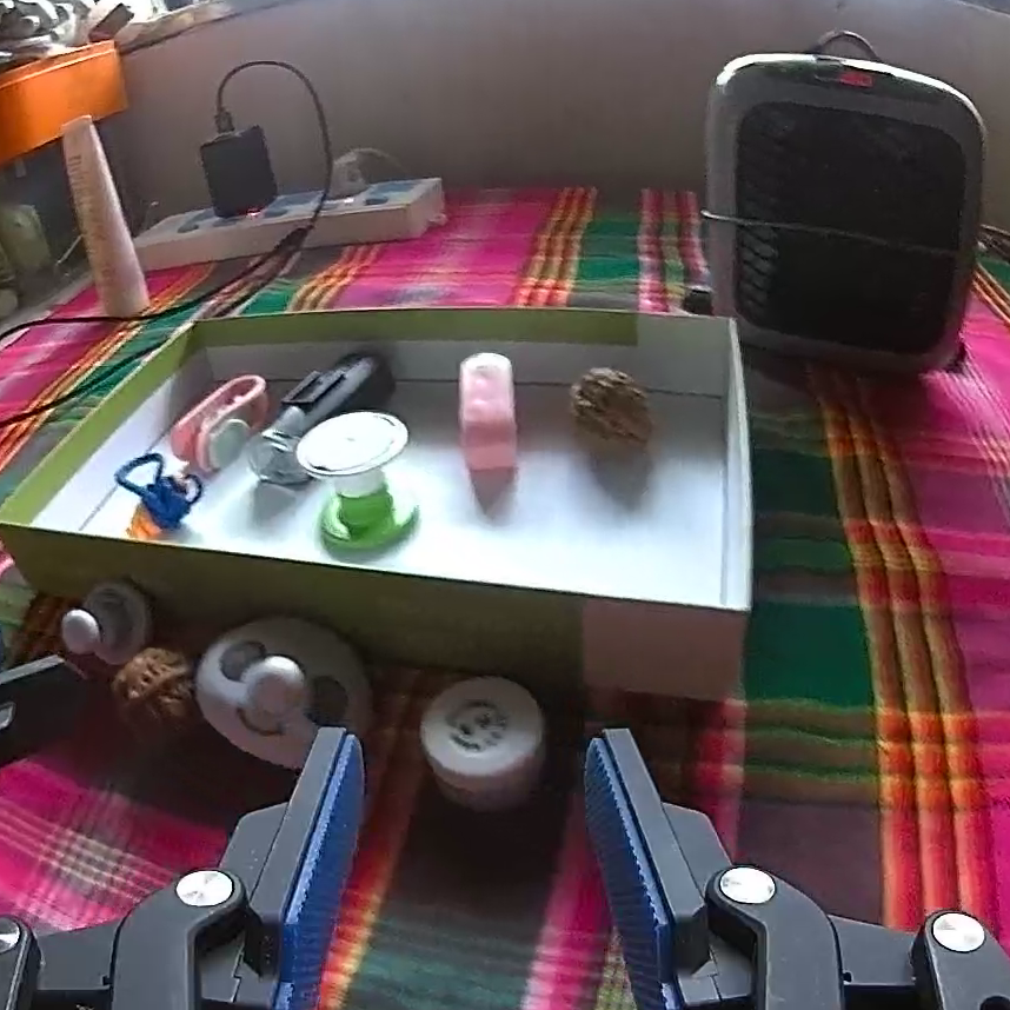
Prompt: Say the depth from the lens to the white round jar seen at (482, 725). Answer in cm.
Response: That's 15.8 centimetres.

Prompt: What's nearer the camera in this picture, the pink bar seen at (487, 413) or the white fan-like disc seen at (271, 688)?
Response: The white fan-like disc is closer.

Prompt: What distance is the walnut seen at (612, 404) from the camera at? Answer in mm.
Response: Around 231 millimetres.

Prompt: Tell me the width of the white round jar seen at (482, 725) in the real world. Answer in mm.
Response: Best guess: 28 millimetres.

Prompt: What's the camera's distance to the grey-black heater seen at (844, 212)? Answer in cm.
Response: Roughly 22.8 centimetres from the viewpoint.

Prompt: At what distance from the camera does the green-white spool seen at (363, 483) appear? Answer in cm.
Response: Depth: 22.1 centimetres.

